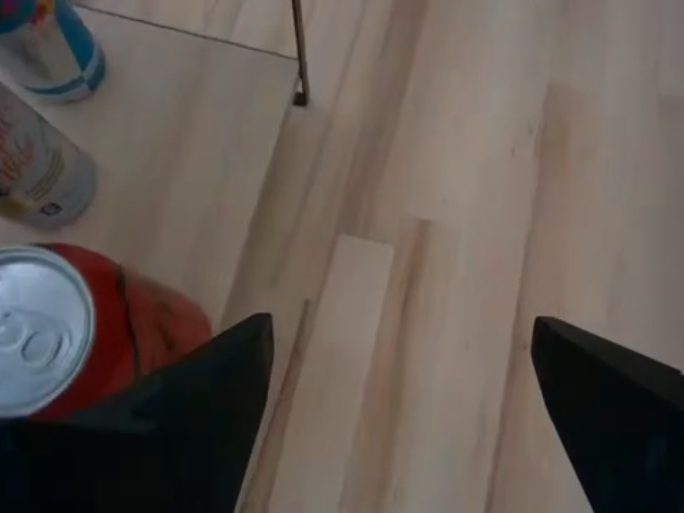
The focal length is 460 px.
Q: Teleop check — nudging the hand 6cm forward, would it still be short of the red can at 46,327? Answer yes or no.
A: no
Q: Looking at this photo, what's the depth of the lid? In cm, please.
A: 14.3cm
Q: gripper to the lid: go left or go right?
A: left
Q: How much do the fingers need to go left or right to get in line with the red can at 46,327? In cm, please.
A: left 11.3cm
